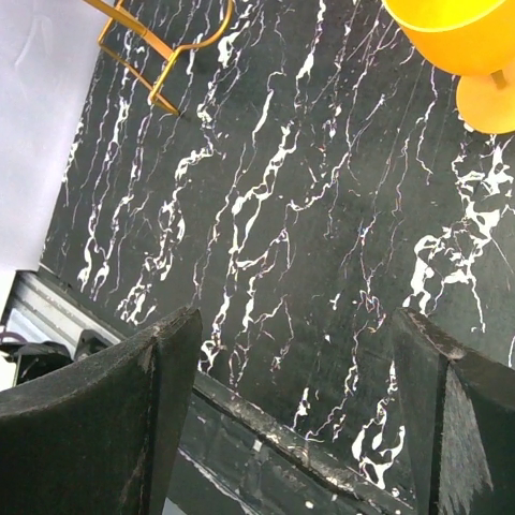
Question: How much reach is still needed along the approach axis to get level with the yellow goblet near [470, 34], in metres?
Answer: About 0.156 metres.

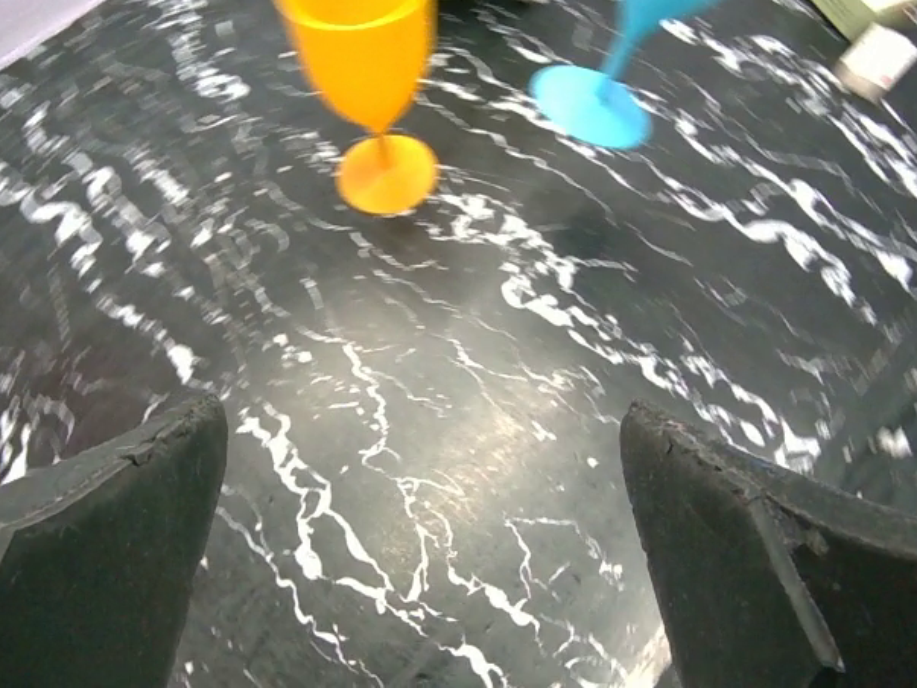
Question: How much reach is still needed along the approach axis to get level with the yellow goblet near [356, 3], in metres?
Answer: About 0.331 metres.

